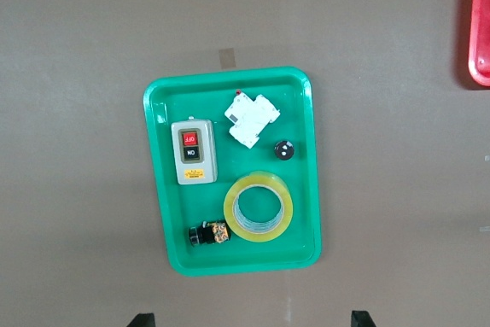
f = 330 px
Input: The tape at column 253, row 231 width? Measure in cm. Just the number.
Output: 11.0
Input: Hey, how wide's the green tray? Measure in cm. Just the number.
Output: 26.0
